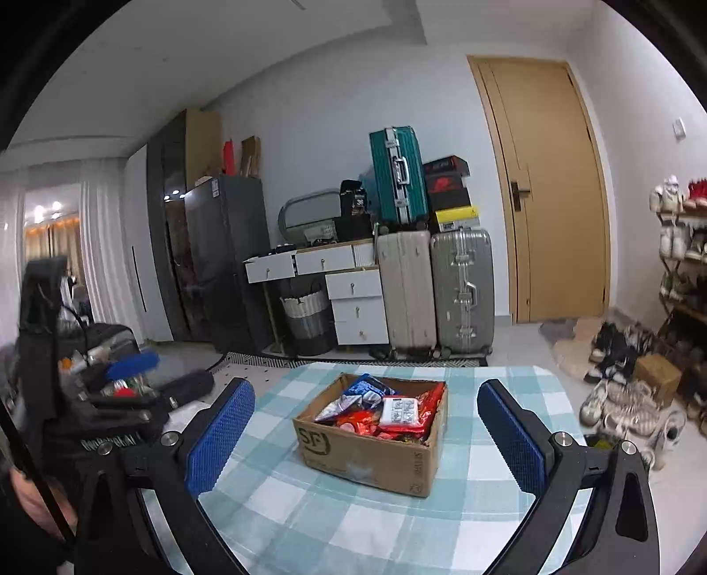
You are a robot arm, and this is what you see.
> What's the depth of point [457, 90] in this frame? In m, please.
1.648
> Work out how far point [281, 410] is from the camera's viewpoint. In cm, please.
61.0
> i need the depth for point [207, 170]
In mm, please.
2195
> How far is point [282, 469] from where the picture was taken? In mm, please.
398
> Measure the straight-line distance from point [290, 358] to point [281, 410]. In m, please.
1.521
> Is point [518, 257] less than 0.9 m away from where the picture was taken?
nope
